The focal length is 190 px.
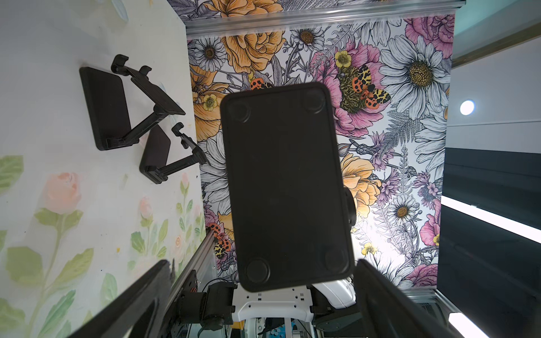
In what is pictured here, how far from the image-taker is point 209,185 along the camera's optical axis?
0.758 metres

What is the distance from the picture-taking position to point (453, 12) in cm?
66.6

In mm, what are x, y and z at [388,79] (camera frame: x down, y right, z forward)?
(-291, 461, 704)

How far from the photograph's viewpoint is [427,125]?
2.380 ft

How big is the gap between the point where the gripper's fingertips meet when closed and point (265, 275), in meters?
0.017

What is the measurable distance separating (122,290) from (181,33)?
66.3 centimetres

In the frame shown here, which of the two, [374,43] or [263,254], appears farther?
[374,43]

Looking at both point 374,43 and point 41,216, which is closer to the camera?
point 41,216

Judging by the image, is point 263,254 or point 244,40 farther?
point 244,40

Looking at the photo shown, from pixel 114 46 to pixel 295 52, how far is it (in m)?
0.552

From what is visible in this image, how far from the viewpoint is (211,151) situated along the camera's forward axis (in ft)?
2.430

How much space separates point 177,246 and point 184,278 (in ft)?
0.288

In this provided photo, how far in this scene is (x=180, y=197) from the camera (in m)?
0.534

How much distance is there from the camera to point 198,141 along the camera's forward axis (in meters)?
0.735

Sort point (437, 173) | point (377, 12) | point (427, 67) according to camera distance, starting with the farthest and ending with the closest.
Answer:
point (437, 173) → point (427, 67) → point (377, 12)

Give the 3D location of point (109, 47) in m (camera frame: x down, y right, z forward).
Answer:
(-0.186, -0.265, 0.323)

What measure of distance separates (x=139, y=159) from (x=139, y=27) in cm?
26.2

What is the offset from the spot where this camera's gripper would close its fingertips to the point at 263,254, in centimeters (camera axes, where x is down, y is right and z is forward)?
(-0.1, -0.1, 1.5)

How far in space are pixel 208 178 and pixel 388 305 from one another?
735 mm

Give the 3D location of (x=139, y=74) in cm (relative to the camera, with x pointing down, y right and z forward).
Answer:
(-13.7, -20.5, 31.1)

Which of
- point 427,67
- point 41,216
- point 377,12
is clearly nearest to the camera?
point 41,216

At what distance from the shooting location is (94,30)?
0.295 metres

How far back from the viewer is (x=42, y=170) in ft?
0.718

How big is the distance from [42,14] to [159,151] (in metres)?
0.254

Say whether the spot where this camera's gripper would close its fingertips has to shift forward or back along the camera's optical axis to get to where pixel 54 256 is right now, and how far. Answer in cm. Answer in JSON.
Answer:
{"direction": "forward", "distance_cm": 13.0}

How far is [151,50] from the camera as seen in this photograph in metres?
0.441

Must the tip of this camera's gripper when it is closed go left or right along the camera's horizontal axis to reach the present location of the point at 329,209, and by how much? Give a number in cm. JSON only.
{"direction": "right", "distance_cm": 3.7}
